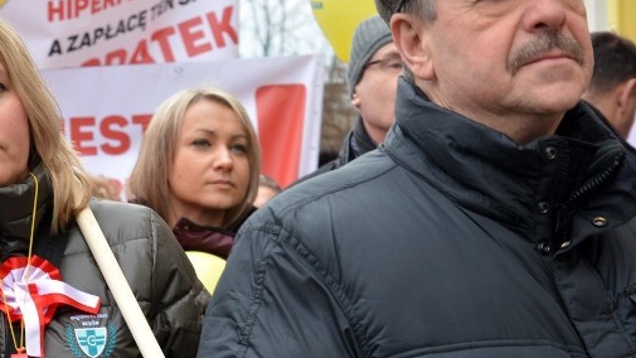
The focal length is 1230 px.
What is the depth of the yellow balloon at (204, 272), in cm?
340.2
